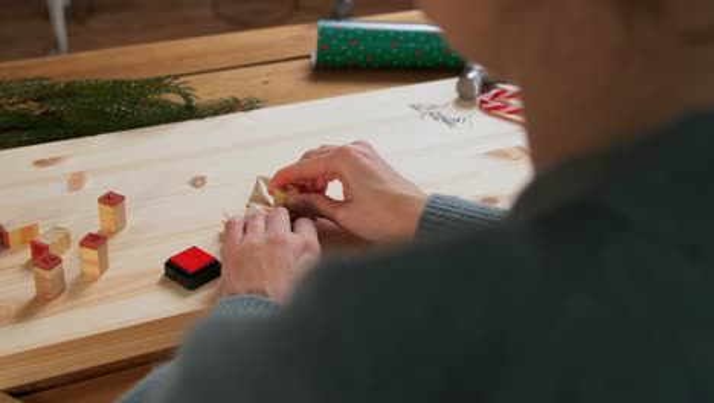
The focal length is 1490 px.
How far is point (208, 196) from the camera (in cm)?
183.0
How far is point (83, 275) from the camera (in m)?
1.692
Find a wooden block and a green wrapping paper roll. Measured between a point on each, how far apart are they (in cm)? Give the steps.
Wooden block: pixel (93, 255), depth ≈ 167.7 cm
Green wrapping paper roll: pixel (383, 46), depth ≈ 222.7 cm
Difference in the image plane ≈ 44.5 cm
Depth difference = 222.7 − 167.7 = 55.0 cm
Straight-line distance = √(difference in the image plane² + depth difference²) = √(44.5² + 55.0²) = 70.7 cm
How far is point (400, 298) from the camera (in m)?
1.081
